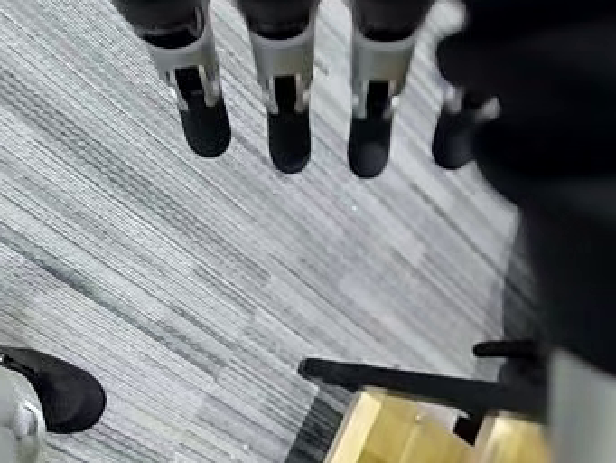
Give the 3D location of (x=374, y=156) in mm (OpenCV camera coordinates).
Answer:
(22, -24, 178)

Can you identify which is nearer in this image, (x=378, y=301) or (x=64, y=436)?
(x=64, y=436)

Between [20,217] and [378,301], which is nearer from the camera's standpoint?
[20,217]

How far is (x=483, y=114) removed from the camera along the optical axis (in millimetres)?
122

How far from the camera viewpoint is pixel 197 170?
0.65 m

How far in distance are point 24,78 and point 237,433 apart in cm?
42.0

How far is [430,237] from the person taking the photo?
805mm

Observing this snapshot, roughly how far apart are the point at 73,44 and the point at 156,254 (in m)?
0.22

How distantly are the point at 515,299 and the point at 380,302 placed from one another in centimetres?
27.3

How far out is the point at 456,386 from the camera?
0.46m

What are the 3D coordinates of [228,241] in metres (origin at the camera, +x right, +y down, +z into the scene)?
(-0.088, 0.013, 0.658)

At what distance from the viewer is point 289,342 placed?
2.225 feet

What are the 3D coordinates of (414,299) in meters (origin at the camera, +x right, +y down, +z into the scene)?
(0.152, 0.097, 0.780)

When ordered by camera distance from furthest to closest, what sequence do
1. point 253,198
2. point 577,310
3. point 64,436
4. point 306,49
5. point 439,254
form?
point 439,254 > point 253,198 > point 64,436 > point 306,49 > point 577,310

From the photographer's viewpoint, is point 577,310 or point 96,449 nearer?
point 577,310

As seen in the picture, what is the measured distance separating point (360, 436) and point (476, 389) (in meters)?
0.20

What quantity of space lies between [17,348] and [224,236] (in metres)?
0.23

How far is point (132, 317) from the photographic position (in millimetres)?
600

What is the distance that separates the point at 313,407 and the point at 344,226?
0.23 meters

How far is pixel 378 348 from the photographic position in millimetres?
739

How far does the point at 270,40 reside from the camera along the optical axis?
15.1cm

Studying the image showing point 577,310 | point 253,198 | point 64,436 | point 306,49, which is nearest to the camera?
point 577,310

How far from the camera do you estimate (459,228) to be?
83.6cm
